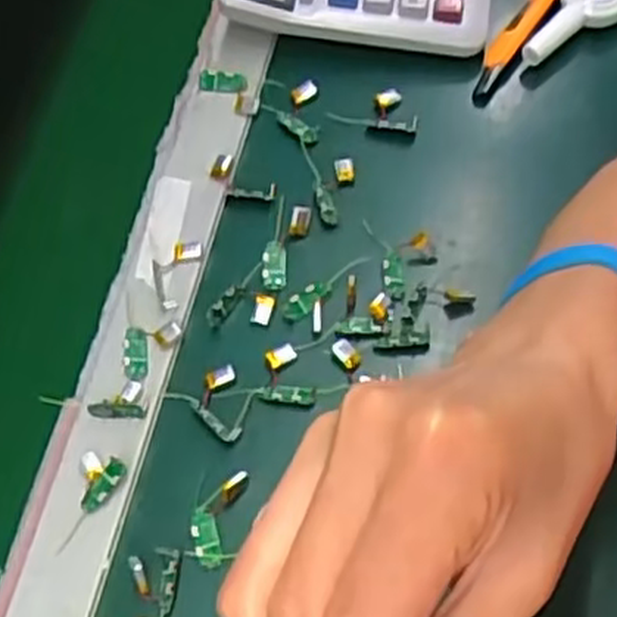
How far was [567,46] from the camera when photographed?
0.52 metres

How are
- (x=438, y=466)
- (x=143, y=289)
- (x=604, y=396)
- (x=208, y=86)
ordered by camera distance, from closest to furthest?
(x=438, y=466)
(x=604, y=396)
(x=143, y=289)
(x=208, y=86)

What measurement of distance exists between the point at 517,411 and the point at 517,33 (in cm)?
37.7

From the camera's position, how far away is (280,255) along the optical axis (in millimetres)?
483

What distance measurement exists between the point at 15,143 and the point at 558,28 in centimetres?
82.9

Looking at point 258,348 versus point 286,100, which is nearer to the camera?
point 258,348

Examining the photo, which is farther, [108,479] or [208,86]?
[208,86]

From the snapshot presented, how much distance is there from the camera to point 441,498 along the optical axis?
183mm

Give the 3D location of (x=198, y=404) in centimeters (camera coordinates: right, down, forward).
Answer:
(-5.4, 4.8, 44.4)

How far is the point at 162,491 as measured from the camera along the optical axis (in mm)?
431

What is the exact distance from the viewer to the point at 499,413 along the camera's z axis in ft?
0.64

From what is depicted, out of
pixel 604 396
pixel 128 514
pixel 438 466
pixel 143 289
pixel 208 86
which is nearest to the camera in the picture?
pixel 438 466

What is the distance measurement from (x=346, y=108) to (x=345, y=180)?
50mm

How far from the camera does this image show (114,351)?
0.47m

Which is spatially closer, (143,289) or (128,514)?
(128,514)

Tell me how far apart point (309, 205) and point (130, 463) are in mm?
166

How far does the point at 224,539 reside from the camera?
41.7 cm

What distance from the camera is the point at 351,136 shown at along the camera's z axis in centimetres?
51.3

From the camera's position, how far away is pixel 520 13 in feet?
1.74

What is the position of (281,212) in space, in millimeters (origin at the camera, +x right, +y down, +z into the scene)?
(-14, -51, 493)

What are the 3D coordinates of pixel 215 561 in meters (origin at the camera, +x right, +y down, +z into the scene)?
(-0.042, 0.117, 0.410)

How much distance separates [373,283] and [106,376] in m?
0.14

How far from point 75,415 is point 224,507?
92mm
